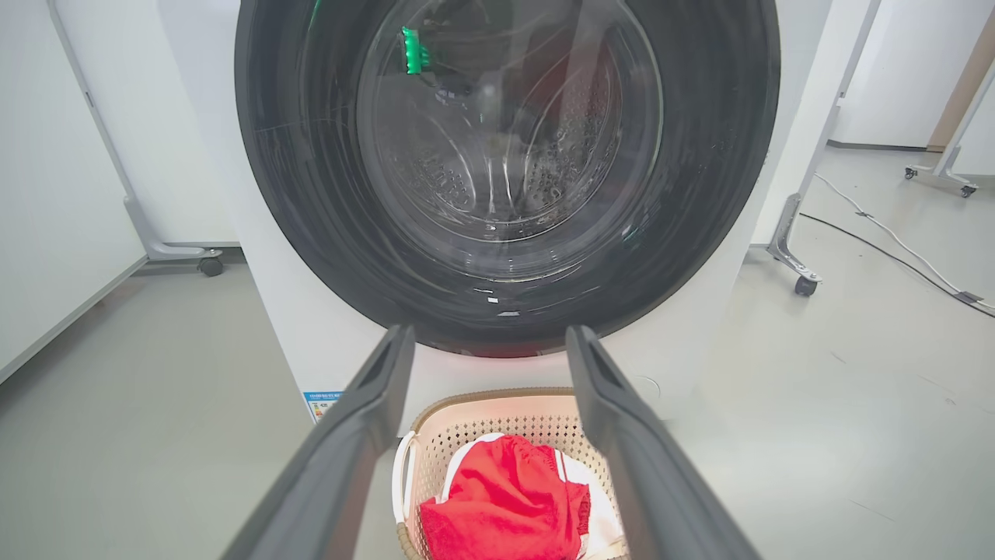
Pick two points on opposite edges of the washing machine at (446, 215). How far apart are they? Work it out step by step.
Actual size ≈ 57.2 cm
Opposite edges: (231, 215), (756, 215)
Size in the image = 756 - 231 = 525 px
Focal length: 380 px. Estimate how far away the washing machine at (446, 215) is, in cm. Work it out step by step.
Distance from the camera = focal length × actual size / size in the image = 380 × 57.2 / 525 = 41.4 cm
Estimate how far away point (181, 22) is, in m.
0.310
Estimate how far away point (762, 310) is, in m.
0.959
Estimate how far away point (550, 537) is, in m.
0.358
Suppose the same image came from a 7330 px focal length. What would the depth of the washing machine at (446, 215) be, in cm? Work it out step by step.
Distance from the camera = focal length × actual size / size in the image = 7330 × 57.2 / 525 = 798.6 cm
